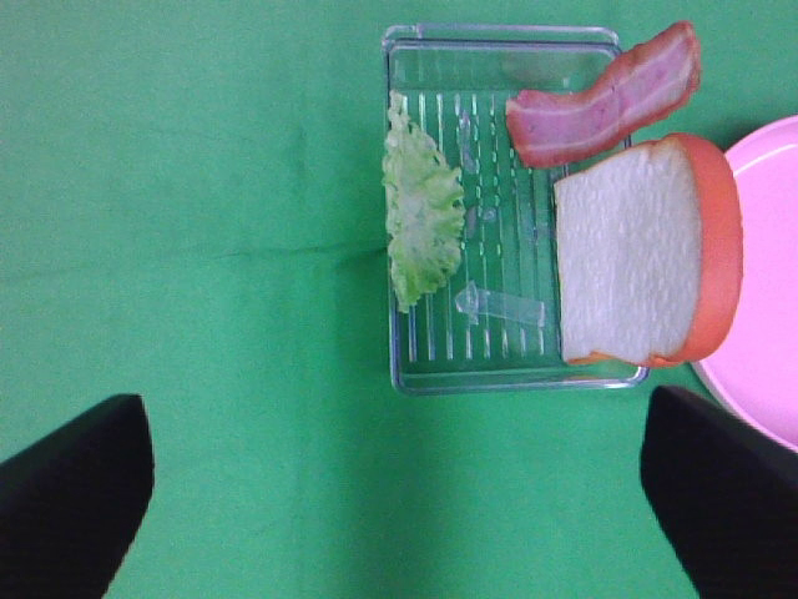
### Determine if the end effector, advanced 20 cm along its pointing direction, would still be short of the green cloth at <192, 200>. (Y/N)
Y

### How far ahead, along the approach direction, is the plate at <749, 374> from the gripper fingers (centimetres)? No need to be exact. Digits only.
22

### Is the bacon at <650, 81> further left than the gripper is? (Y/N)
N

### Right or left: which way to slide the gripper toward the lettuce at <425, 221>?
right

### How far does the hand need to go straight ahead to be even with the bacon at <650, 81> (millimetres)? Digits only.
224

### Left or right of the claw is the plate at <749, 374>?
right

